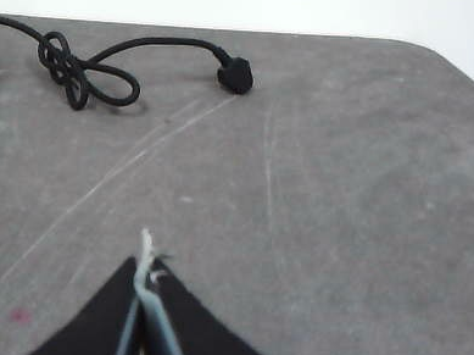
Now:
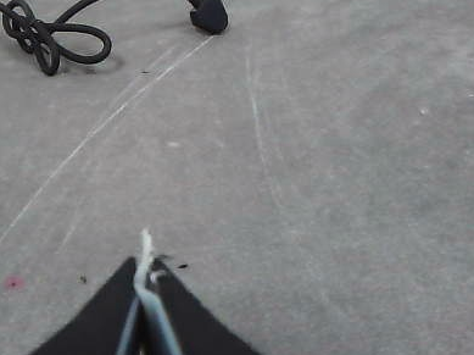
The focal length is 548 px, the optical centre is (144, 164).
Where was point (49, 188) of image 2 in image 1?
[63, 224]
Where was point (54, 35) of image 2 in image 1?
[85, 72]
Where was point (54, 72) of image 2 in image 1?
[80, 107]
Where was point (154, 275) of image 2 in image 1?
on the gripper
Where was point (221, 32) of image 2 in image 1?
[244, 93]
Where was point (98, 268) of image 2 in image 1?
hidden
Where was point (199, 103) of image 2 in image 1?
[215, 161]
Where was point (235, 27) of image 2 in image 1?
[258, 90]
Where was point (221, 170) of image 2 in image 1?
[229, 233]
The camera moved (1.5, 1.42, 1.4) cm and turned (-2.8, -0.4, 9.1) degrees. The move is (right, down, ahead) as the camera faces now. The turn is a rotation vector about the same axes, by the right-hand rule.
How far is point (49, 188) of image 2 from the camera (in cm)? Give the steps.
Same point in image 1: (63, 224)
Lens distortion: small
Corrected for the turn = (63, 224) rotated by (2.8, 0.4, -9.1) degrees = (76, 209)
Disparity in x = 76 − 49 = 27 px
Pixels from centre = 76 − 144 = -68 px
Depth = (focal length × move right − pixels from centre × move ahead) ÷ disparity = (548 × 1.5 − (-68) × 1.4) ÷ 27 = (822 − (-95.2)) ÷ 27 = 917.2 ÷ 27 = 34.0 cm
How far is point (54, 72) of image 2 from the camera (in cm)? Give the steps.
Same point in image 1: (80, 107)
Lens distortion: small
Corrected for the turn = (80, 107) rotated by (2.8, 0.4, -9.1) degrees = (73, 91)
Disparity in x = 73 − 54 = 19 px
Pixels from centre = 73 − 144 = -71 px
Depth = (focal length × move right − pixels from centre × move ahead) ÷ disparity = (548 × 1.5 − (-71) × 1.4) ÷ 19 = (822 − (-99.4)) ÷ 19 = 921.4 ÷ 19 = 48.5 cm
